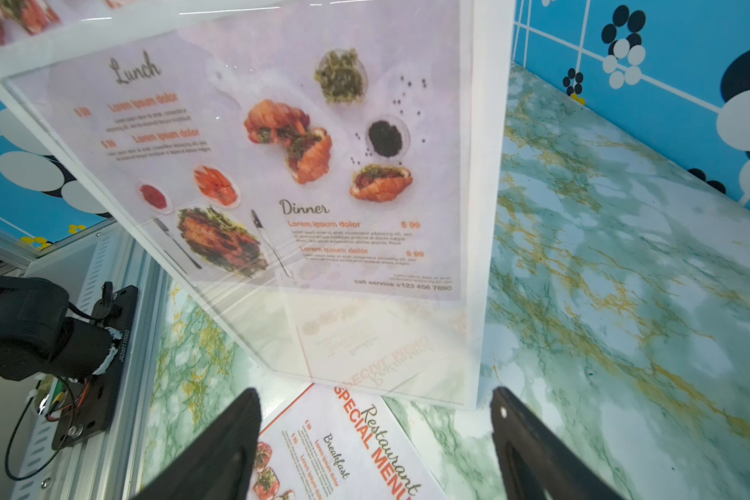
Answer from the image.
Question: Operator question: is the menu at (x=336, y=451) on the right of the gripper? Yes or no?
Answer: No

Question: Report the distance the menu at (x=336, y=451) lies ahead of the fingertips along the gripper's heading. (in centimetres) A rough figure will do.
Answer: 10 centimeters in the pointing direction.

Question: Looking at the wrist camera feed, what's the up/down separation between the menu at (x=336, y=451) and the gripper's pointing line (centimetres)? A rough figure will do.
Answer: Moving 20 centimeters down aligns it.

